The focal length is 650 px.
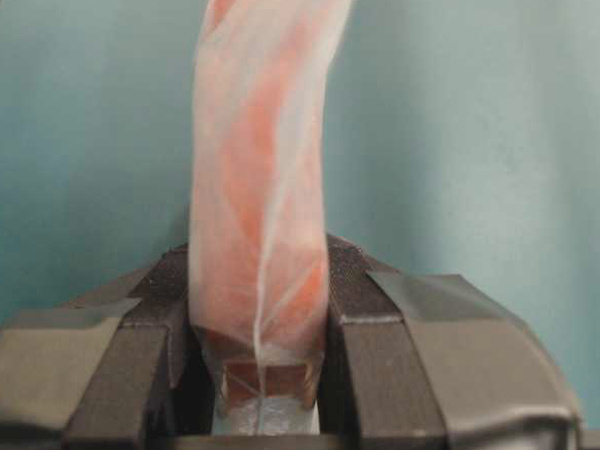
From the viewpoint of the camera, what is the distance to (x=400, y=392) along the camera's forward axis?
0.078 metres

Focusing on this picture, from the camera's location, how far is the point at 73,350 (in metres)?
0.084

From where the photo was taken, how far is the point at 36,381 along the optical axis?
78 mm

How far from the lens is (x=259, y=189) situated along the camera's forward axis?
10.8 cm

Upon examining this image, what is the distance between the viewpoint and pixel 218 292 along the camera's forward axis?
11.1cm

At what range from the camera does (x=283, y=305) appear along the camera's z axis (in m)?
0.111

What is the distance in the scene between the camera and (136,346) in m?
0.086

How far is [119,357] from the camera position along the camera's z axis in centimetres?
8.4

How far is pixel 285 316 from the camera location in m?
0.111
